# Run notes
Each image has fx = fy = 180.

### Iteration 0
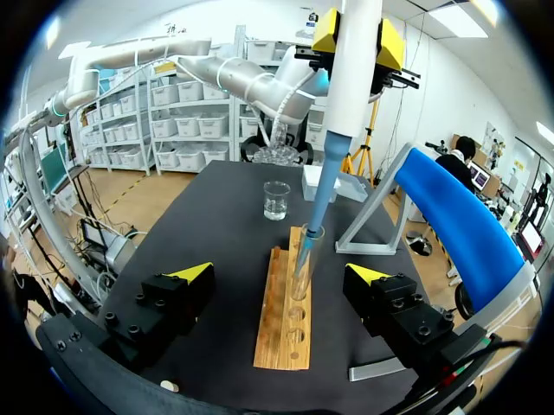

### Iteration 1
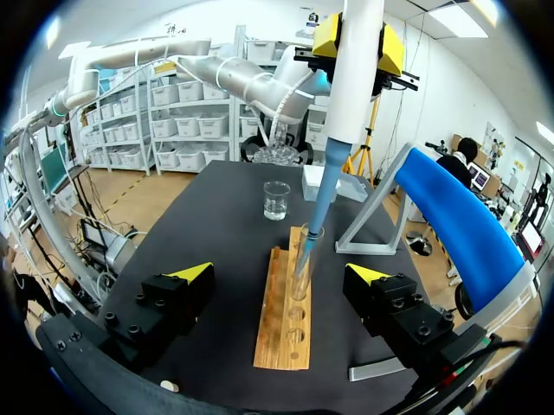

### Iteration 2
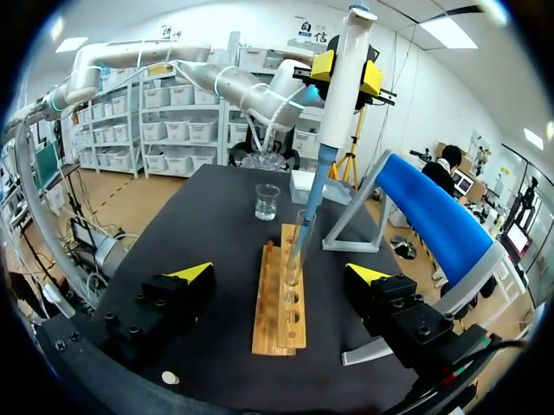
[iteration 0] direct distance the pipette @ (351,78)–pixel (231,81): 38.6 centimetres
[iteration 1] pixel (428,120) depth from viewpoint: 183.9 centimetres
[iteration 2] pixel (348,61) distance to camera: 10.2 centimetres
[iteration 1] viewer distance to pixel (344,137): 9.6 centimetres
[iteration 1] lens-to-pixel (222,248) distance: 37.9 centimetres
